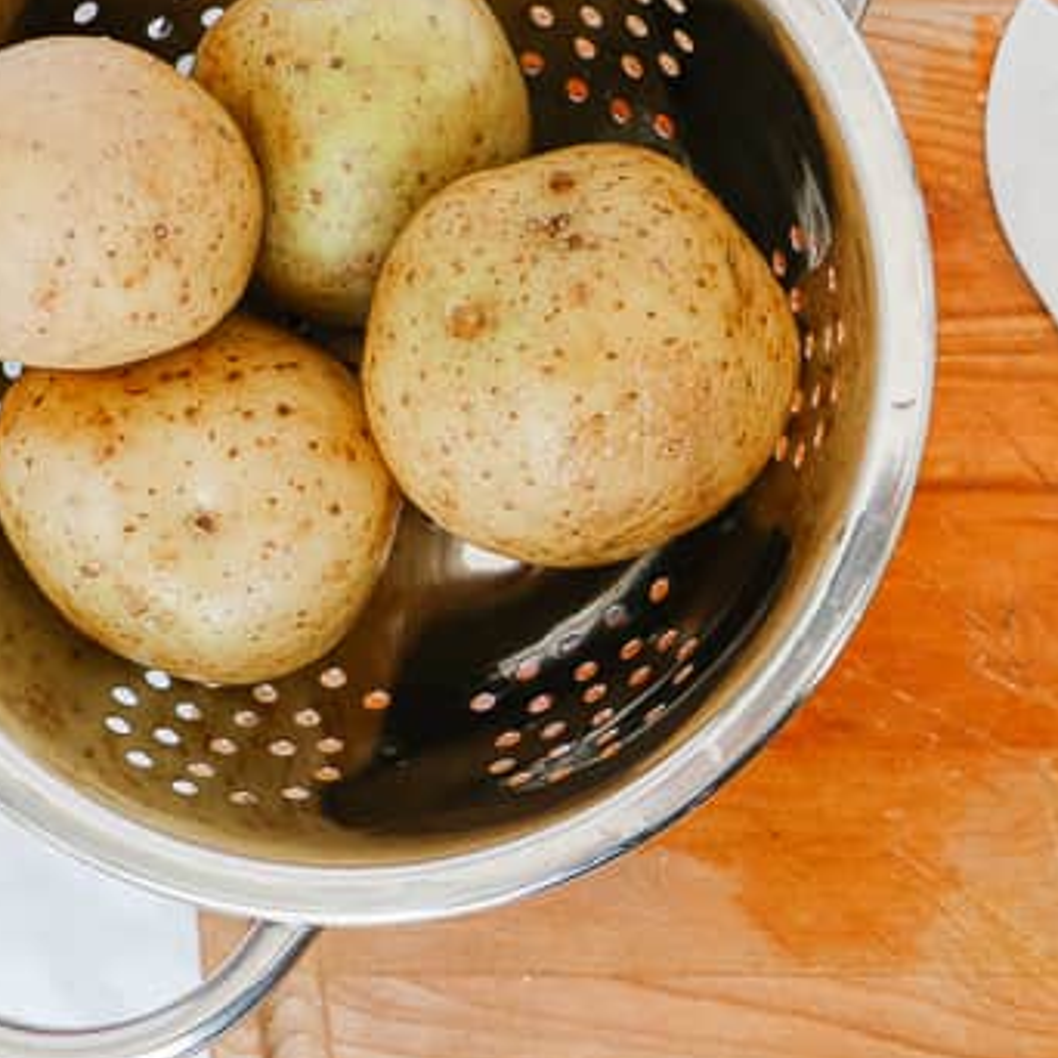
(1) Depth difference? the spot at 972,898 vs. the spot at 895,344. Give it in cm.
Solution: 11.3
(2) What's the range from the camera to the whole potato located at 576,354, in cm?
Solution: 45.7
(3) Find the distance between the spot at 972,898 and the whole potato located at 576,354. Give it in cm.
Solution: 17.4
